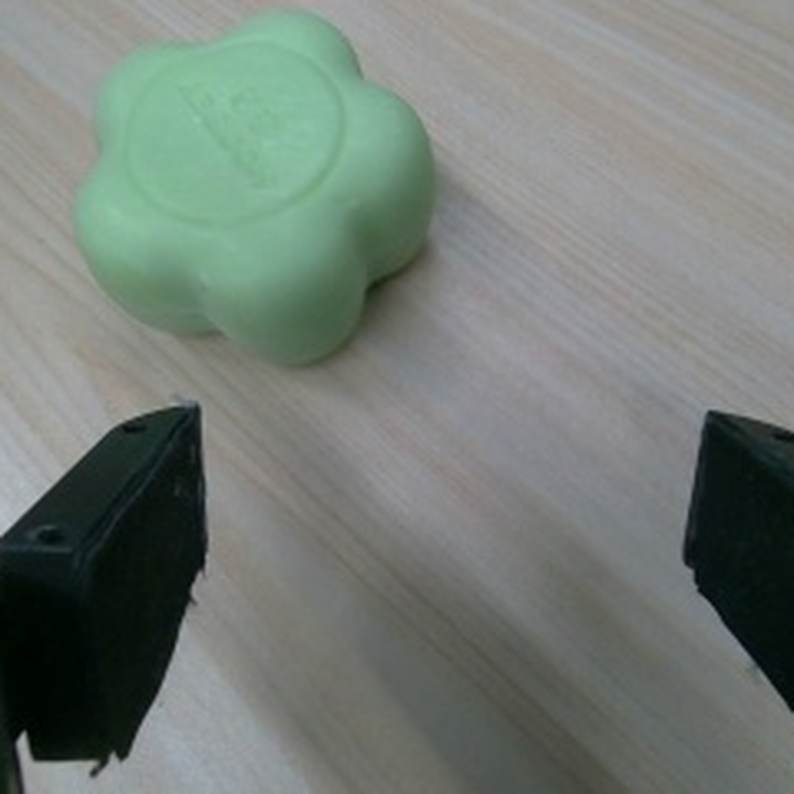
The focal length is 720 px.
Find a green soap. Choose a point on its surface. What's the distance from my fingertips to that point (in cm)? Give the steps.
Where the fingertips would meet: at (432, 438), depth: about 11.2 cm
Green soap: at (256, 200), depth: about 11.8 cm
Ahead = object depth - fingertip depth = 11.8 - 11.2 = 0.6 cm
Right of the fingertips: about -2.8 cm
Down from the fingertips: about -3.9 cm
Straight-line distance = sqrt(ahead^2 + right^2 + down^2) = sqrt(0.6^2 + (-2.8)^2 + (-3.9)^2) = 4.8 cm
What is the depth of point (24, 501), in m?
0.142
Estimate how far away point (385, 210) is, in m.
0.124
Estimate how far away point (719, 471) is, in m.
0.090
